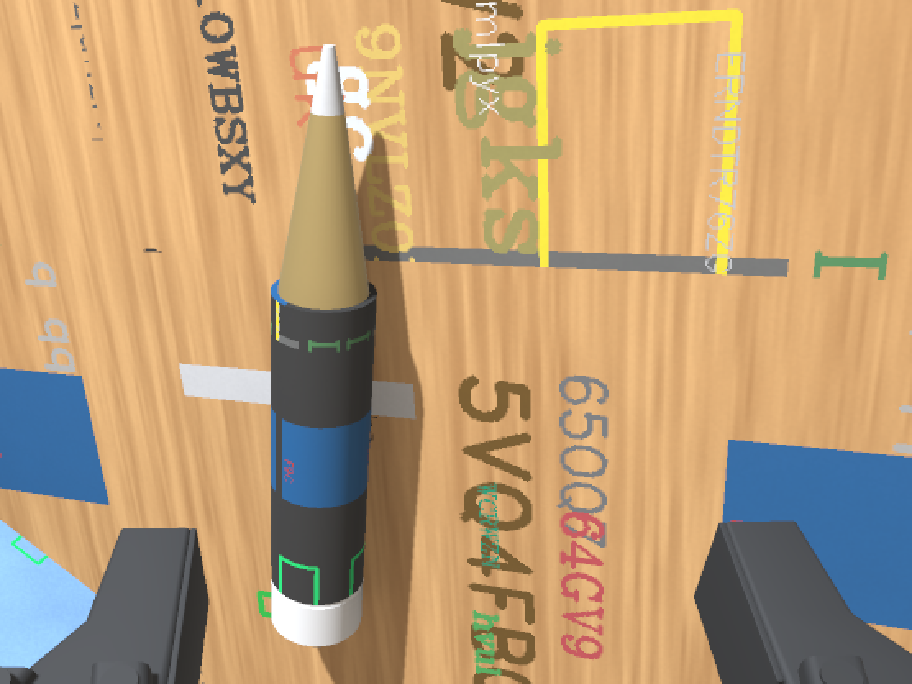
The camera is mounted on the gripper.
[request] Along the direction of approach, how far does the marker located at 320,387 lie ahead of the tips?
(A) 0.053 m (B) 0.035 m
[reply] (B) 0.035 m
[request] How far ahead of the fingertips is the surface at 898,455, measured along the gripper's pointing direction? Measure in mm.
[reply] 18 mm
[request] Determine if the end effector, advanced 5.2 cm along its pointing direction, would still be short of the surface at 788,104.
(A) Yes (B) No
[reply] (B) No
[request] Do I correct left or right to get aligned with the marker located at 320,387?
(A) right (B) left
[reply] (B) left
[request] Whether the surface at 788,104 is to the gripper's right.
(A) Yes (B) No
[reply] (A) Yes
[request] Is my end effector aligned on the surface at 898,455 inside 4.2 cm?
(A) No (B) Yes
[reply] (A) No
